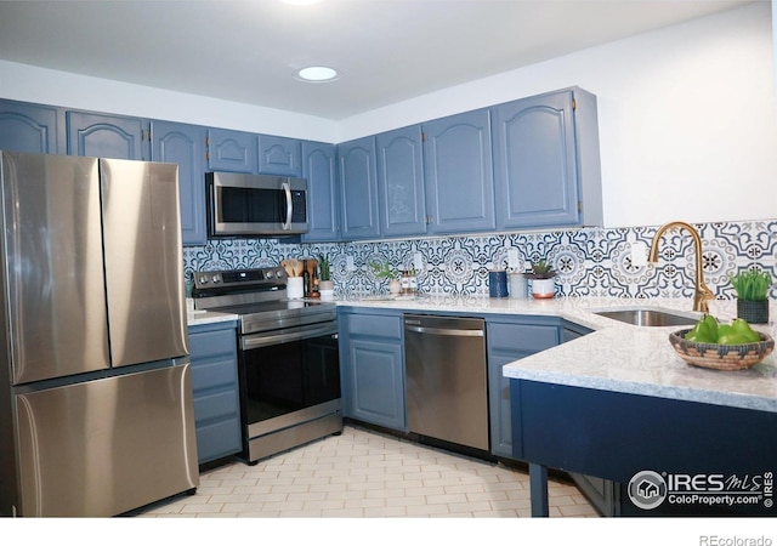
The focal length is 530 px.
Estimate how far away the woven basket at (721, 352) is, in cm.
127.9
